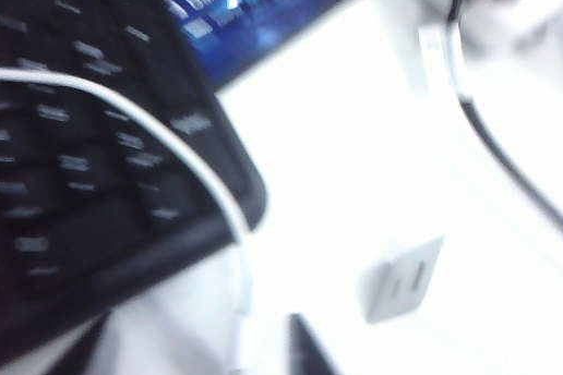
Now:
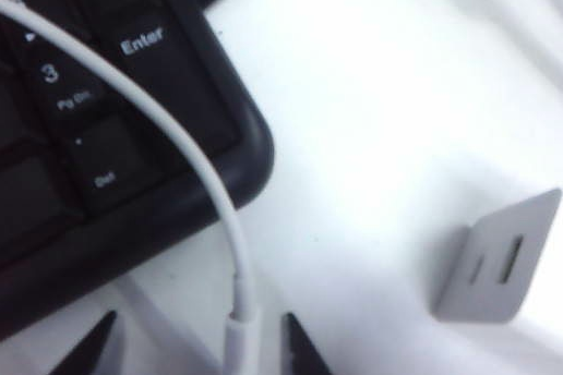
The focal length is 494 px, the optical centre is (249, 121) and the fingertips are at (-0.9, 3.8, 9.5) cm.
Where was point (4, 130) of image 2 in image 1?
[105, 178]
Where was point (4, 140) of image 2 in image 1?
[105, 184]
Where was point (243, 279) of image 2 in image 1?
[248, 286]
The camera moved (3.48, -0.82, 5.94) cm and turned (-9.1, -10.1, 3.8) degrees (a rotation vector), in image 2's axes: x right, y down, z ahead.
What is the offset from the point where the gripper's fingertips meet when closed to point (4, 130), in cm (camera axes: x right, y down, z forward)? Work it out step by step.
Same point in image 1: (105, 178)
Lens distortion: small
Without the rotation = (105, 178) rotated by (9.1, 10.1, -3.8) degrees = (198, 105)
Parallax in x = 198 − 4 = 194 px
Pixels from centre = 198 − 249 = -51 px
Depth = (focal length × move right − pixels from centre × move ahead) ÷ parallax = (494 × 3.48 − (-51) × 5.94) ÷ 194 = (1719.12 − (-302.94)) ÷ 194 = 2022.06 ÷ 194 = 10.4 cm
Right of the camera = (x − centre x) × depth ÷ focal length = (4 − 249) × 10.4 ÷ 494 = -5.2 cm
Down from the camera = (y − centre y) × depth ÷ focal length = (130 − 121) × 10.4 ÷ 494 = 0.2 cm
From the fingertips = (right, down, depth) − fingertips = (-5.2, 0.2, 10.4) − (-0.9, 3.8, 9.5) = (-4.3, -3.6, 0.9) cm
Between the fingers? no
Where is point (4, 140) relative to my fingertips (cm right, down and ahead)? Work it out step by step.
Same point in image 1: (105, 184)
Lens distortion: small
Without the rotation = (105, 184) rotated by (9.1, 10.1, -3.8) degrees = (198, 110)
Parallax in x = 198 − 4 = 194 px
Pixels from centre = 198 − 249 = -51 px
Depth = (focal length × move right − pixels from centre × move ahead) ÷ parallax = (494 × 3.48 − (-51) × 5.94) ÷ 194 = (1719.12 − (-302.94)) ÷ 194 = 2022.06 ÷ 194 = 10.4 cm
Right of the camera = (x − centre x) × depth ÷ focal length = (4 − 249) × 10.4 ÷ 494 = -5.2 cm
Down from the camera = (y − centre y) × depth ÷ focal length = (140 − 121) × 10.4 ÷ 494 = 0.4 cm
From the fingertips = (right, down, depth) − fingertips = (-5.2, 0.4, 10.4) − (-0.9, 3.8, 9.5) = (-4.3, -3.4, 0.9) cm
Between the fingers? no
